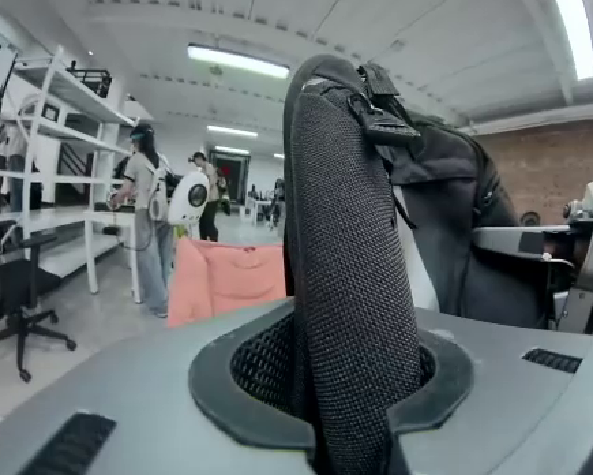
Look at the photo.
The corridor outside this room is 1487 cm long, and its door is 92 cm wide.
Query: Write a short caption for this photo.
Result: A black textured strap stands up in front of a dark bag in a busy workshop.
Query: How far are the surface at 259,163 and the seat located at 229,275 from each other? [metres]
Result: About 6.18 meters
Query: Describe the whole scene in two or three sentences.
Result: A black woven strap rises in the foreground above a grey surface with a dark-rimmed opening, with a black bag behind it and a coral-coloured fabric item to the left. Further back, people stand near white shelves and tables in a large room with a white ceiling and long bright lights. A brick-like wall is visible on the right.
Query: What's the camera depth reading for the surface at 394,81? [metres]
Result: About 2.15 meters
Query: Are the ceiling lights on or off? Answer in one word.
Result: On
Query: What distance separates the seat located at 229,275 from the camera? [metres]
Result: About 0.92 meters
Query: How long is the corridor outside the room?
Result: The corridor outside the room is 1487 cm long.
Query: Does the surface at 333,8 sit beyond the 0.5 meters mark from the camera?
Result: Yes
